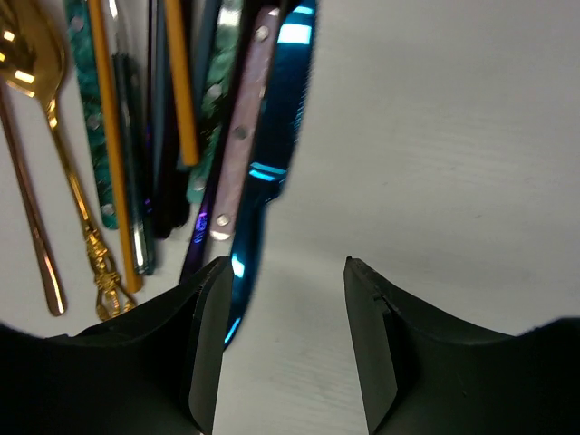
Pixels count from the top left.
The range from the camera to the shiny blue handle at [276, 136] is 7 in.
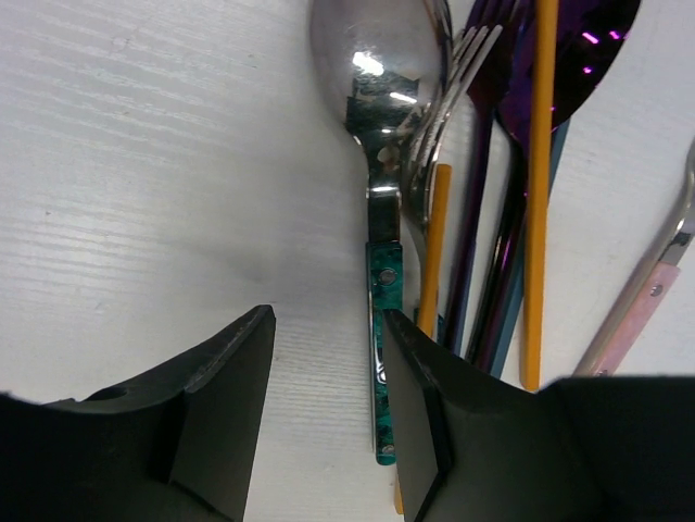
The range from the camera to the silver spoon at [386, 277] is 6 in.
